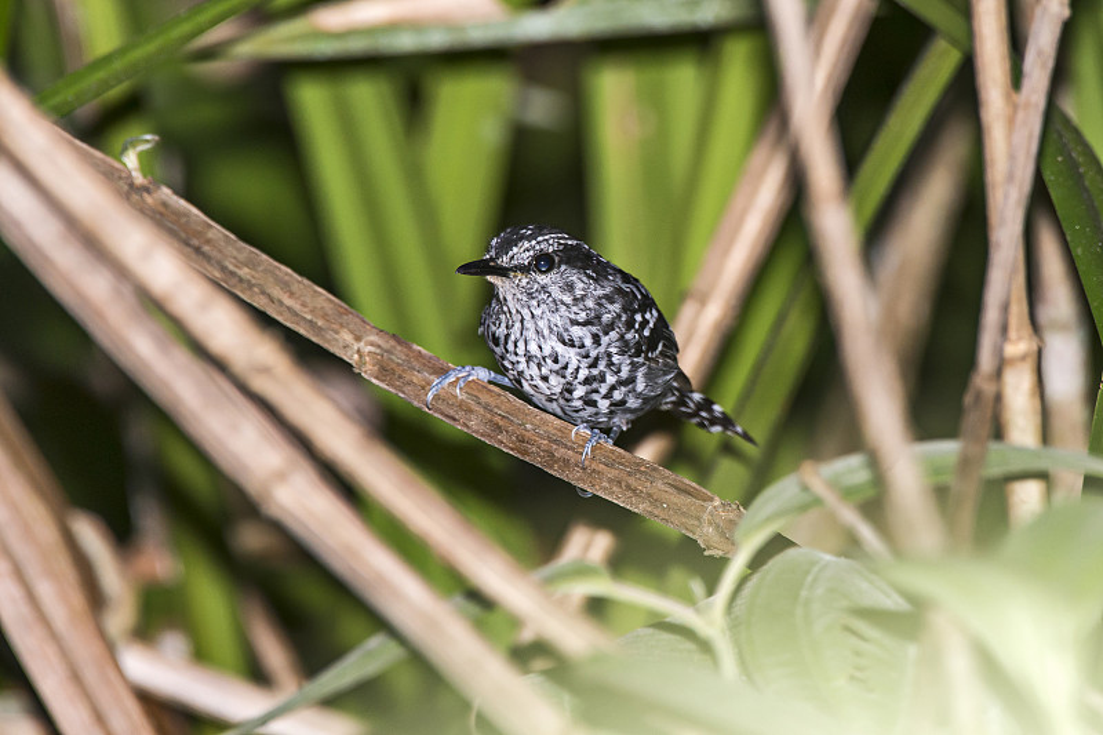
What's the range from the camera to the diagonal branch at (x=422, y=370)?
48 centimeters or so.
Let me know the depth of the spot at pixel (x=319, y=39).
Approximately 58 centimeters.
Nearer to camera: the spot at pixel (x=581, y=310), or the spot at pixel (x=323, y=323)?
The spot at pixel (x=323, y=323) sits closer.
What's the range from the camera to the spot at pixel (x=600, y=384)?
It's roughly 63 centimeters from the lens.
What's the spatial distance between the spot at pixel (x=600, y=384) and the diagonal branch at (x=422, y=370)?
Close to 16 centimeters.
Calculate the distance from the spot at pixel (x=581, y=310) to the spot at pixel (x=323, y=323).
~18 centimeters
